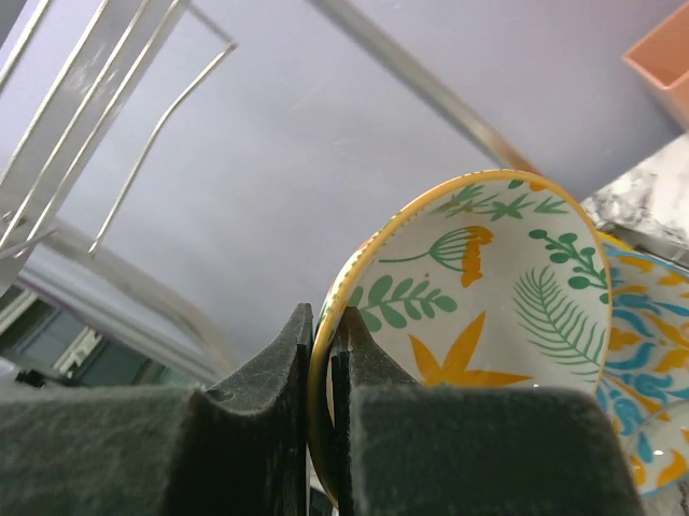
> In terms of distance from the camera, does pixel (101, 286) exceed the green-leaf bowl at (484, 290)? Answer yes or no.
Yes
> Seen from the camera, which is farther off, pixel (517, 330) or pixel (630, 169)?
Pixel (630, 169)
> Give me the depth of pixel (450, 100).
Approximately 40.9 cm
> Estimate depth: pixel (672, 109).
Approximately 31.7 cm
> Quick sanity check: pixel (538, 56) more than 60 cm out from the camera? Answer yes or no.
No
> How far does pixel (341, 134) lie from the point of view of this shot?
Approximately 45.2 cm
